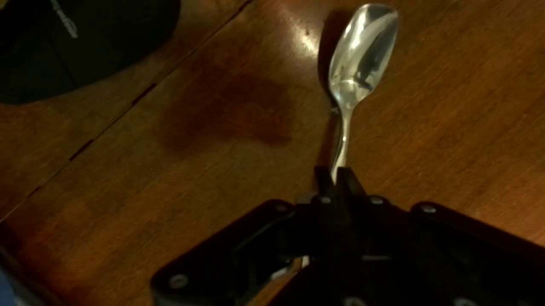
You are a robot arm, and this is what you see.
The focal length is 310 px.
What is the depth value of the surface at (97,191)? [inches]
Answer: ~8 inches.
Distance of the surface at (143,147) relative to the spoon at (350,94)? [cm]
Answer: ~13 centimeters.
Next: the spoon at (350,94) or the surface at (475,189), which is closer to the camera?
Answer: The spoon at (350,94).
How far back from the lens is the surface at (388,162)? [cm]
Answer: ~24 centimeters.
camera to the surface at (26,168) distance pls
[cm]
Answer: ~18 centimeters.
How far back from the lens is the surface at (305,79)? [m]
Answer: ~0.20 meters.
